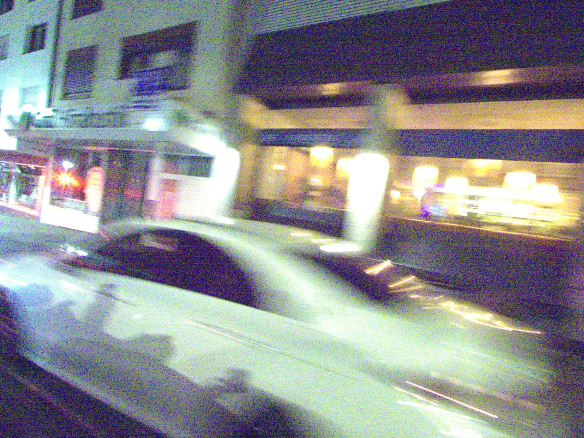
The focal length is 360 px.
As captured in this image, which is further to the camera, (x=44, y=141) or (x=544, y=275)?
(x=44, y=141)

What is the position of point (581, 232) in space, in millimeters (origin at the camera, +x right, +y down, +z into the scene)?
(4805, 221, 5973)

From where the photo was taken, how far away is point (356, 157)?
15.3m

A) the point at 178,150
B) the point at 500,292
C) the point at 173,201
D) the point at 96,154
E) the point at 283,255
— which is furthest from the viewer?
the point at 96,154

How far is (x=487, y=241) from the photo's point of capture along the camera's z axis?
6.72 meters

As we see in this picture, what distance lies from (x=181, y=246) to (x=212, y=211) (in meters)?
7.41

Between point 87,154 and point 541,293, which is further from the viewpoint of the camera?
point 87,154

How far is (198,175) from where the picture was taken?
32.7 feet

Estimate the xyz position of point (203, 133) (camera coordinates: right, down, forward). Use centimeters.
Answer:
(-221, -204, 900)

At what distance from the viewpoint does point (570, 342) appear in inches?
208

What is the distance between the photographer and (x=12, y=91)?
1734 cm

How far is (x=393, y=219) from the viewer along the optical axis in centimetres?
775

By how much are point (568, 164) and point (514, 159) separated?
909mm

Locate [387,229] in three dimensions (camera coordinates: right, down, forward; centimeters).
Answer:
(207, 22, 782)

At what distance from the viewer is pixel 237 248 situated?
2.19 m

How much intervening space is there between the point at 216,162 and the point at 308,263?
8.00 m

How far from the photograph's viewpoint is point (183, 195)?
10.2 meters

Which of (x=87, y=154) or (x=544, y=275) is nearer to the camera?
(x=544, y=275)

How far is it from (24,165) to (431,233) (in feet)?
57.2

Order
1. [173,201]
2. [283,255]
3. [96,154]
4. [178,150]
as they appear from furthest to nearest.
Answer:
[96,154] → [173,201] → [178,150] → [283,255]

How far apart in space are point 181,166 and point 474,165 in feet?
25.2

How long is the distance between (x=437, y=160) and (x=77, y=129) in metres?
9.72

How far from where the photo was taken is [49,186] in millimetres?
14698
